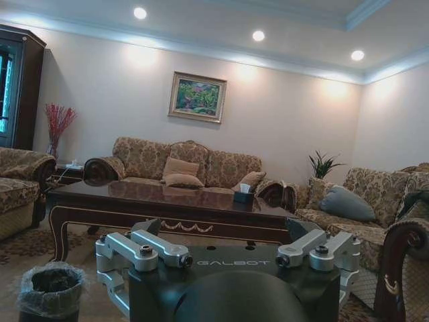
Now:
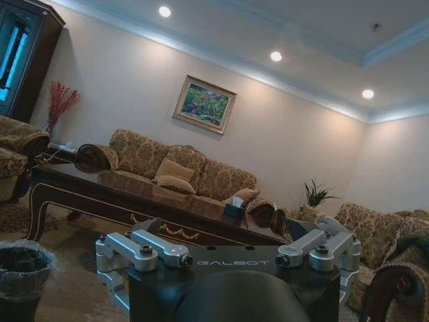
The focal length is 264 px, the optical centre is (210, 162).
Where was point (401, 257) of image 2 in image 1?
[409, 213]
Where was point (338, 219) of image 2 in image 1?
[346, 185]
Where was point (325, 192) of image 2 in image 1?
[331, 161]
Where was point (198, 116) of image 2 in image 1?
[193, 110]
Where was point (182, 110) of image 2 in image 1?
[176, 107]
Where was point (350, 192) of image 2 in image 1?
[355, 156]
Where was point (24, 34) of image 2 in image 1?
[9, 63]
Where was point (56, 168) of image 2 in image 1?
[68, 189]
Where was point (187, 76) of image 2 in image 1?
[175, 73]
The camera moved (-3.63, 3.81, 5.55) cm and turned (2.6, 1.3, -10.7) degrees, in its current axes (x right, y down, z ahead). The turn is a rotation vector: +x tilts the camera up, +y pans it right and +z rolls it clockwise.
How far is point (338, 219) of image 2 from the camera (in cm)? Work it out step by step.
Same point in image 1: (346, 185)
Lens distortion: small
With the camera's turn undone = (346, 185) rotated by (-2.6, -1.3, 10.7) degrees = (332, 221)
Parallax in x = 332 − 338 = -6 px, too small to triangulate
Depth ≈ 284.5 cm
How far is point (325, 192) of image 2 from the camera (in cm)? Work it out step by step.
Same point in image 1: (331, 161)
Lens distortion: small
With the camera's turn undone = (331, 161) rotated by (-2.6, -1.3, 10.7) degrees = (321, 195)
Parallax in x = 321 − 325 = -4 px, too small to triangulate
Depth ≈ 373.1 cm
